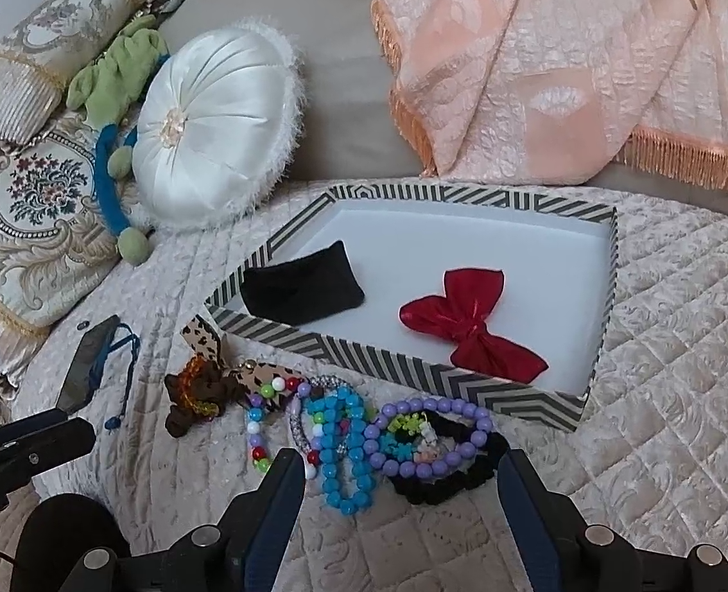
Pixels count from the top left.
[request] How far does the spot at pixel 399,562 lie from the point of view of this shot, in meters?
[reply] Depth: 0.167 m.
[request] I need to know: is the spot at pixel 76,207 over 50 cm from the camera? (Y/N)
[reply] Y
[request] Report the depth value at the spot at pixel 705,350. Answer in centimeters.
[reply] The camera is 20.9 cm from the spot at pixel 705,350.
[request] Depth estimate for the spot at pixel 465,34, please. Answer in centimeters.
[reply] Roughly 40.3 cm from the viewpoint.
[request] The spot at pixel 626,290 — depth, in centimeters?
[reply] That's 27.8 cm.
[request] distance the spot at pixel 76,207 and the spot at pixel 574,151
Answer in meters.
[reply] Around 0.818 m, point to point.
